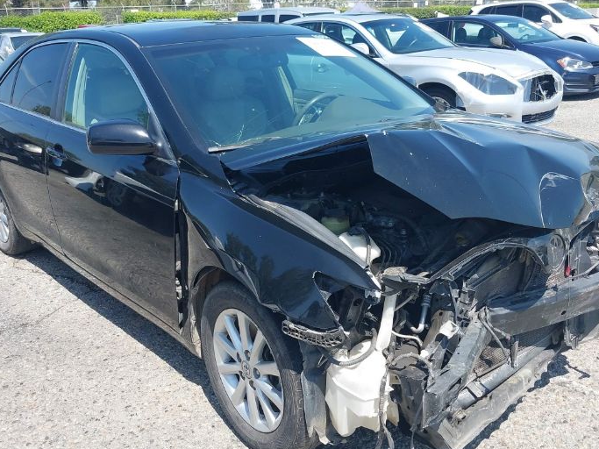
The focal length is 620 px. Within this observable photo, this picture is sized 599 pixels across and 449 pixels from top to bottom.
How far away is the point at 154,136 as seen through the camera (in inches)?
120

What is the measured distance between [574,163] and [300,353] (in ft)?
4.74

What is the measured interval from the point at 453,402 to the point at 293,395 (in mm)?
622

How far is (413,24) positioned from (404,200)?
25.7ft

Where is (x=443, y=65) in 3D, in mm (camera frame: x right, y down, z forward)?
(1960, -2169, 8456)

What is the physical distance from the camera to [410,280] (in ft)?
7.54

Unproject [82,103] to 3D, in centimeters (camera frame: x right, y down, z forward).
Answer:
(-130, -73, 372)

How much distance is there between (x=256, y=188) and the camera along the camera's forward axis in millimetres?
2710

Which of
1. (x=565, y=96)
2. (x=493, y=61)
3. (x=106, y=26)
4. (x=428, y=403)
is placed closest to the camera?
(x=428, y=403)

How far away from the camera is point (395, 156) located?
2570 millimetres

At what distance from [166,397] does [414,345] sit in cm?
148

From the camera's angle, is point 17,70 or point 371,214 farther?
point 17,70

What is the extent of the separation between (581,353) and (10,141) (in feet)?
13.0

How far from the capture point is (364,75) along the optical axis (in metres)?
3.97

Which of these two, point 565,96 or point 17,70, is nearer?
point 17,70

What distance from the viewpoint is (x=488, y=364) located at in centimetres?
268

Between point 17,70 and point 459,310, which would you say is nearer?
point 459,310

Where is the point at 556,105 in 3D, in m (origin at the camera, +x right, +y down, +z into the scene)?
(3.64, -1.68, 8.81)

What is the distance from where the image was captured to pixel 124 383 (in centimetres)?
339

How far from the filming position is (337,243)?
2.39 m

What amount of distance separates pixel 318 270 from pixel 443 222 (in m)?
0.81

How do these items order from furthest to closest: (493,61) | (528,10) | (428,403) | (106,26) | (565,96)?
(528,10), (565,96), (493,61), (106,26), (428,403)

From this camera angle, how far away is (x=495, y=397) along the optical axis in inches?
102
